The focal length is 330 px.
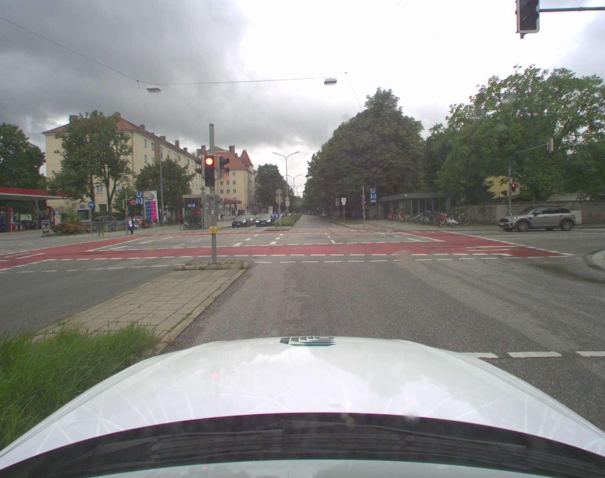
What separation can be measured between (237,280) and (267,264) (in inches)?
83.9

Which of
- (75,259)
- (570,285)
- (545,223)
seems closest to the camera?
(570,285)

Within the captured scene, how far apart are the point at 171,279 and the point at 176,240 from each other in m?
13.7

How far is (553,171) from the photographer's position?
2528 cm

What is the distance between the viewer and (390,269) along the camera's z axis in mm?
8785

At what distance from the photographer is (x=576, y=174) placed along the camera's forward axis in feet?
84.7

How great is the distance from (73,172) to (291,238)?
2997 centimetres

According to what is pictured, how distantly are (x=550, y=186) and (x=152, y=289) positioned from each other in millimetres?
30061

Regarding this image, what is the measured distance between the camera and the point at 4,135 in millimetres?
56215

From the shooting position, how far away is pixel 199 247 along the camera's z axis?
51.6ft

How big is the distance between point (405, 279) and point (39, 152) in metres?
75.0

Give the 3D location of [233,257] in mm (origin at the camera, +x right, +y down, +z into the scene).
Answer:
(-2372, 618, 11609)

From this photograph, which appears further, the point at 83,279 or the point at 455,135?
the point at 455,135

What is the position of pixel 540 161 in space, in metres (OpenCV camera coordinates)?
(19.02, -6.13, 26.23)

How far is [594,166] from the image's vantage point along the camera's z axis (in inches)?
959

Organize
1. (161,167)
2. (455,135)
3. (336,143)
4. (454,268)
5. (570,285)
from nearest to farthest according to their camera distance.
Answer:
(570,285), (454,268), (455,135), (161,167), (336,143)

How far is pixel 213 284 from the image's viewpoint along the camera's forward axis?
7.01m

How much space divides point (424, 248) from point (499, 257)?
314 centimetres

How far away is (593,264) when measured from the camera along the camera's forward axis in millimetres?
8791

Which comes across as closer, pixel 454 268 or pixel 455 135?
pixel 454 268

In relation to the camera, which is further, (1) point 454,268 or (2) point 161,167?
(2) point 161,167

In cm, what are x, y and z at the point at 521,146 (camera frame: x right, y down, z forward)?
(1755, -731, 2616)

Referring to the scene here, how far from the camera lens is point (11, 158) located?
57252 millimetres
